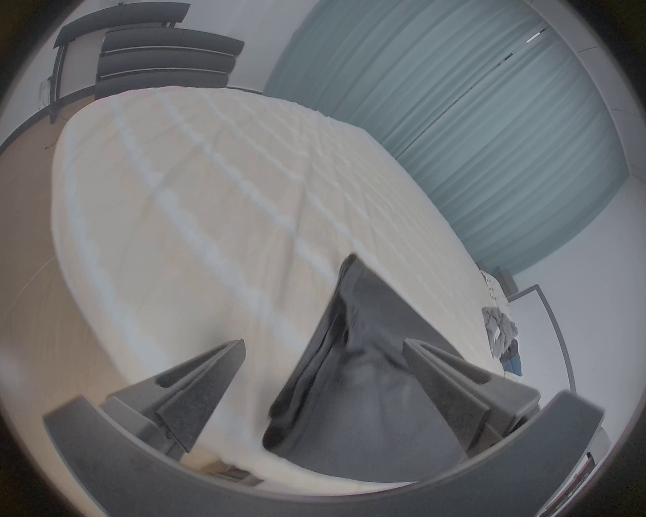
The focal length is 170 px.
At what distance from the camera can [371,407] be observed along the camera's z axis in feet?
0.40

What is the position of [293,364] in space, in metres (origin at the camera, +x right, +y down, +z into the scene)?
(-0.020, 0.075, 0.112)

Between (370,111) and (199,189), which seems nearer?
(199,189)

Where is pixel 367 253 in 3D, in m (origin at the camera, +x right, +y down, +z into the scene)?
(0.064, -0.007, 0.239)

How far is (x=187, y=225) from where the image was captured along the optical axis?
111 mm

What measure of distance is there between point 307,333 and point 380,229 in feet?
0.76

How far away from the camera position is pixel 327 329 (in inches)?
5.50

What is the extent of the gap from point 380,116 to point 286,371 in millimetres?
1731

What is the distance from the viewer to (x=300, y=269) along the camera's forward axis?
159mm

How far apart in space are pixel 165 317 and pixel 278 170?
204 mm

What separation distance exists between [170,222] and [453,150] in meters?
1.71

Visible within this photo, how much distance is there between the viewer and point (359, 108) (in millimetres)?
1200

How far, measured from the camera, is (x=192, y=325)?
3.44 inches

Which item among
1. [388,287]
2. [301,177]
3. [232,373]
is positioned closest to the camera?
[232,373]

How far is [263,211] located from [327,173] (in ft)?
0.58

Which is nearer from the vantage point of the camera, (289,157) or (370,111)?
(289,157)

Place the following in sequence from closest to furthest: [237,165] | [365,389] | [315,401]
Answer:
[315,401], [365,389], [237,165]

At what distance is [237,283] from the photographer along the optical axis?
116mm

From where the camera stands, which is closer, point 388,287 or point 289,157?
point 388,287

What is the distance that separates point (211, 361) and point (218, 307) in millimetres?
45

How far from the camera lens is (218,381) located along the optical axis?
6.3 cm

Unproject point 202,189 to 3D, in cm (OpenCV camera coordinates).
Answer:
(-10.7, -6.2, 13.1)

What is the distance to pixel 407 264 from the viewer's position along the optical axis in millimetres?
302
